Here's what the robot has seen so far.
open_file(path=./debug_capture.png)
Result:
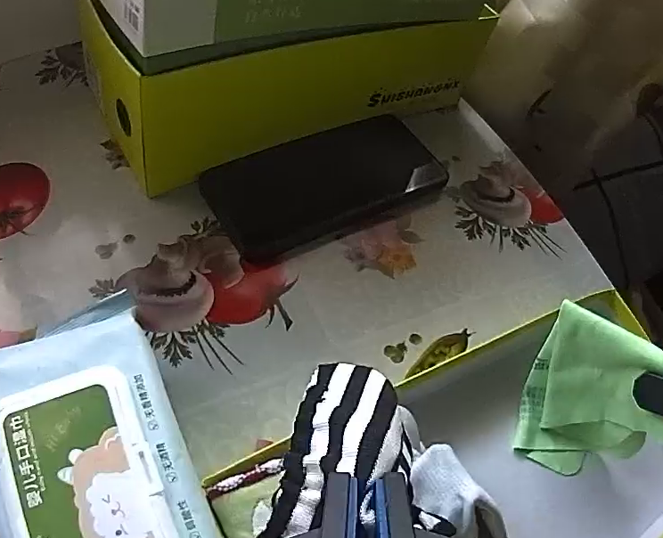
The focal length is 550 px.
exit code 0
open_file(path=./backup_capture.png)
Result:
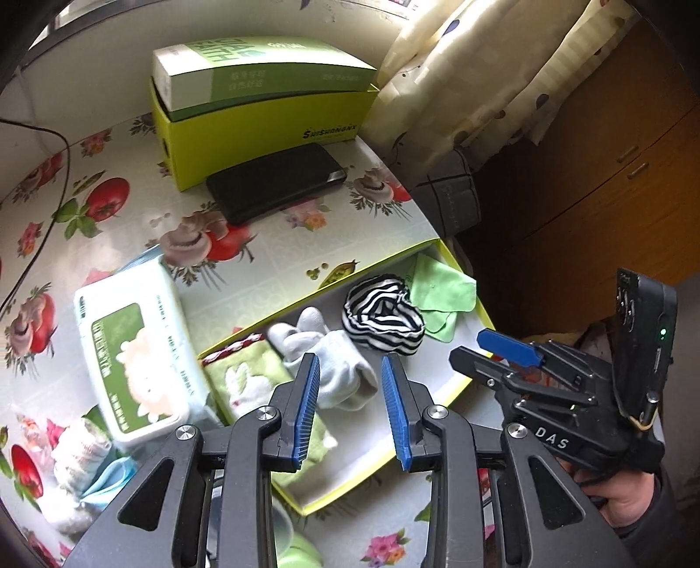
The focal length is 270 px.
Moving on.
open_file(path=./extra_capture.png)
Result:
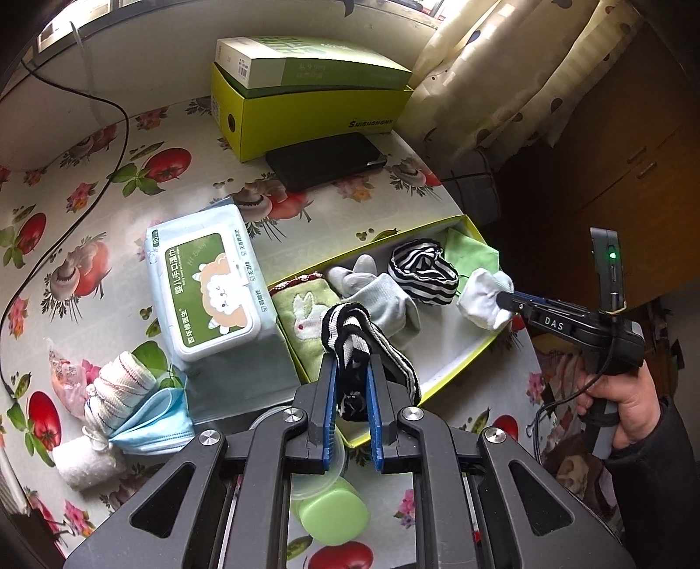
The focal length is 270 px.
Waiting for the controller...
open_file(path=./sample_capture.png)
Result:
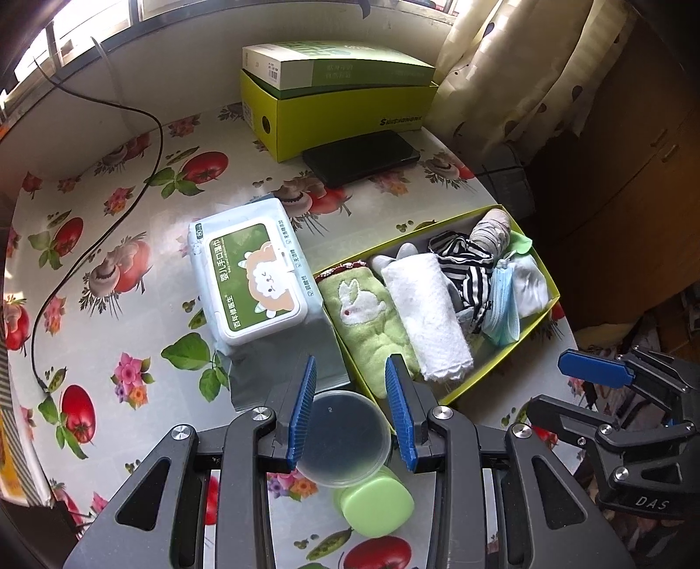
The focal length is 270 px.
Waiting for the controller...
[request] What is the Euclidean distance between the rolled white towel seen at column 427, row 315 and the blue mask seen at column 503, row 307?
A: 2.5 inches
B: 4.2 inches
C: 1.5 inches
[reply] B: 4.2 inches
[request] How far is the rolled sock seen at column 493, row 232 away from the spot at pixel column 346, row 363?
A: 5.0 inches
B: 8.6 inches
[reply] B: 8.6 inches
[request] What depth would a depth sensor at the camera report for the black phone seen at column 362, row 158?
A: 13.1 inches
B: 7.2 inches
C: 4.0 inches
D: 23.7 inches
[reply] A: 13.1 inches
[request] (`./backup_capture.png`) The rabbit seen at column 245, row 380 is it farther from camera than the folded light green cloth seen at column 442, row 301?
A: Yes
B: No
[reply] B: No
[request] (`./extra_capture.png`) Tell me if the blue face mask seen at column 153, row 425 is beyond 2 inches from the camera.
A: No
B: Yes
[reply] B: Yes
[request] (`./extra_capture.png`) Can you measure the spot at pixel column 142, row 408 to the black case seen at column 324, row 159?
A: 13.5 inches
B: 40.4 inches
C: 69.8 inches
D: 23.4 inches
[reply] A: 13.5 inches
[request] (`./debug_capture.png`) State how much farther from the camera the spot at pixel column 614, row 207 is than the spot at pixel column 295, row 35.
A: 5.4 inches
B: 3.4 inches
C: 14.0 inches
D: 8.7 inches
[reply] C: 14.0 inches
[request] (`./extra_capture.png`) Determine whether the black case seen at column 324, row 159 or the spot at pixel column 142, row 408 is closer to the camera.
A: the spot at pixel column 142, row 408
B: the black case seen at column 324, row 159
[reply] A: the spot at pixel column 142, row 408
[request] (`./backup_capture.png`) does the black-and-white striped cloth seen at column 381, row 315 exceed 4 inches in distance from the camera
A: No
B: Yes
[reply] B: Yes
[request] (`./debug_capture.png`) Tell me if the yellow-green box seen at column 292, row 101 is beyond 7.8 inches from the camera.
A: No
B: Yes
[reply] B: Yes
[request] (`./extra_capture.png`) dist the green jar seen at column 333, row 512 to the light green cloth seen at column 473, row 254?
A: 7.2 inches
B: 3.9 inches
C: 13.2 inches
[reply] C: 13.2 inches
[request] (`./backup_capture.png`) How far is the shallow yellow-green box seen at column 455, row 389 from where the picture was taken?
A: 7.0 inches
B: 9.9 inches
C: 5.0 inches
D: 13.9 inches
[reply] B: 9.9 inches
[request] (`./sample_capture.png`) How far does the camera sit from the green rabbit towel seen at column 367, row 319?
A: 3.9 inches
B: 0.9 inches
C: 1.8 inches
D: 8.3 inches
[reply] D: 8.3 inches
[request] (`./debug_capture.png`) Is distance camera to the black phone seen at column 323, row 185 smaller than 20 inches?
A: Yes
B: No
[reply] A: Yes
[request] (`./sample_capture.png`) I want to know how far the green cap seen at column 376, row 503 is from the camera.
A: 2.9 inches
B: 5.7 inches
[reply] B: 5.7 inches
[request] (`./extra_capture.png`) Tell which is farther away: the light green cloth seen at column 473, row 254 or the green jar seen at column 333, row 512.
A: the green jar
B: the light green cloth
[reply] B: the light green cloth
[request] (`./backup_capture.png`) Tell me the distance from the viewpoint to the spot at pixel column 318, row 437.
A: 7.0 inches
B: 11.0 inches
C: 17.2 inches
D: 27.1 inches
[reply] A: 7.0 inches
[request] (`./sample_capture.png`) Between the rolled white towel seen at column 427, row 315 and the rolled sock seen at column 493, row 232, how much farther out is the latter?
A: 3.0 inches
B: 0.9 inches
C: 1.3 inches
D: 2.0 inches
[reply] A: 3.0 inches
